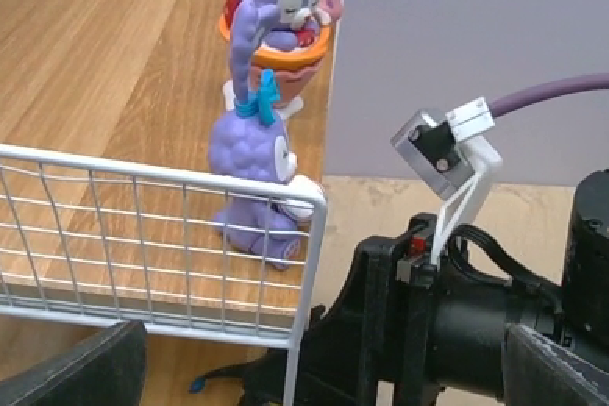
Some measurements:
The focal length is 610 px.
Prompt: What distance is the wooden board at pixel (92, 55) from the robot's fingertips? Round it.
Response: around 0.23 m

